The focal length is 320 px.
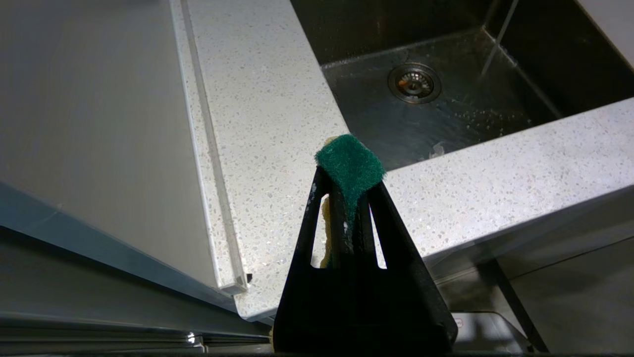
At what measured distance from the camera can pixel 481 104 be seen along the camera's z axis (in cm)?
69.3

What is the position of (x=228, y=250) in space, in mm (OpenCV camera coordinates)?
(-78, 60, 279)

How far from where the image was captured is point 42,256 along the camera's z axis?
0.127 metres

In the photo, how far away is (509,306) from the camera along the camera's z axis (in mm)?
1075

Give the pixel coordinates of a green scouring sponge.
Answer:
[350,166]

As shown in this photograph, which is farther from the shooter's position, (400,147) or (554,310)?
(554,310)

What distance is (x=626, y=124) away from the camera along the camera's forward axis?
405 millimetres

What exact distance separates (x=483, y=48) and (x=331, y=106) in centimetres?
57.7

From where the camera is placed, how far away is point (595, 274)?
74.1 centimetres

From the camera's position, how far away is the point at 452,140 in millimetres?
658

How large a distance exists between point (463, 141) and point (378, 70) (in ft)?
0.830

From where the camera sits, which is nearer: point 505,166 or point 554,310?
point 505,166

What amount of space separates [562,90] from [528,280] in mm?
624

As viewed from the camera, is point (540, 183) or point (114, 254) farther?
point (540, 183)

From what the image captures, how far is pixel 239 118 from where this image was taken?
0.374 m

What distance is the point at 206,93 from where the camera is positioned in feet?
1.263

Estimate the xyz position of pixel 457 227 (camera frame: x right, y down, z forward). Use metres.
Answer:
(0.146, 0.047, 0.331)

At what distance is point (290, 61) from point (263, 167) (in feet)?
0.542
